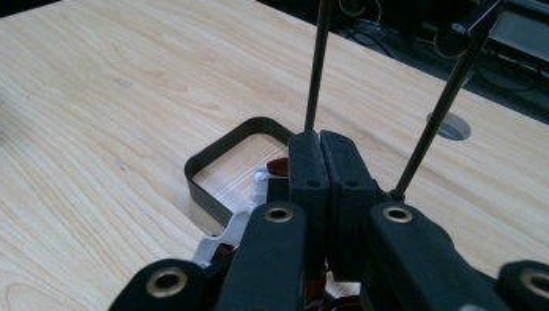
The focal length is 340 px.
Question: The spot at pixel (387, 29) — depth?
A) 474.1 centimetres B) 112.8 centimetres C) 293.8 centimetres D) 182.1 centimetres
Answer: D)

Question: distance camera the spot at pixel (322, 142)
A) 40.7 centimetres B) 21.2 centimetres C) 11.0 centimetres
Answer: C)

Question: Say the depth of the spot at pixel (485, 199).
A) 30.6 centimetres B) 46.4 centimetres
Answer: A)

Question: Does the spot at pixel (81, 13) or the spot at pixel (254, 133) sit farther from the camera?
A) the spot at pixel (254, 133) B) the spot at pixel (81, 13)
Answer: B)

Question: Which is further off, the spot at pixel (131, 130) or the spot at pixel (461, 226)?
A) the spot at pixel (131, 130) B) the spot at pixel (461, 226)
Answer: A)

